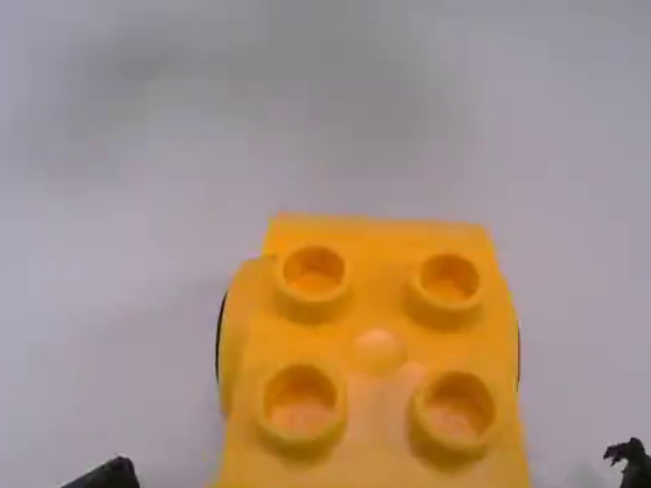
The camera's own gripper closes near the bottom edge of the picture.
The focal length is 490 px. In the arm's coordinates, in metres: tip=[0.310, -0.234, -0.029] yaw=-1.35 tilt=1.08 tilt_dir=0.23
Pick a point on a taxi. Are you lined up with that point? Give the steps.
Taxi: at (375, 414)
Where the gripper would land, going straight down: (380, 483)
Error right in the image ≈ -0.001 m
Error up in the image ≈ -0.001 m
Image right, in the arm's axes = (cos(yaw), sin(yaw)) = (cos(-1.35), sin(-1.35)) = (0.219, -0.976)
Image up, in the arm's axes = (-sin(yaw), cos(yaw)) = (0.976, 0.219)
Move = error right × image right + error up × image up = -0.001 × (0.219, -0.976) + (-0.001) × (0.976, 0.219) = (-0.001, 0.001) m
New position = tip + move = (0.310, -0.234) + (-0.001, 0.001) = (0.309, -0.233) m
Distance to move = √((-0.001)² + 0.001²) = 0.001 m
Lined up (within 0.02 m)? 0.001 < 0.02, so yes
